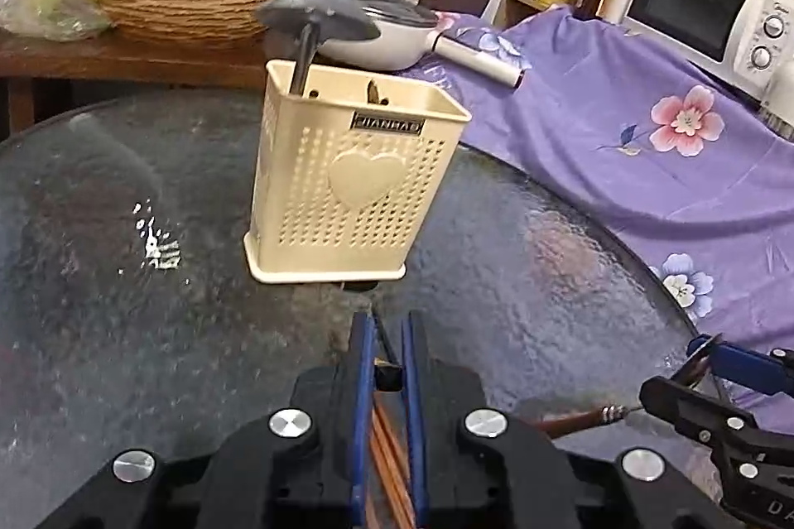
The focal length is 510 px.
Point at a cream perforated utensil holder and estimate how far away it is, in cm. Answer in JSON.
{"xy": [348, 172], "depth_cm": 35.8}
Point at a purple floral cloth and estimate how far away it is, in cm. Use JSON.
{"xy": [762, 239], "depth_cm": 70.4}
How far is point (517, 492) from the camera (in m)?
0.062
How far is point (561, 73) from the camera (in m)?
1.141
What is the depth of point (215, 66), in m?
0.778
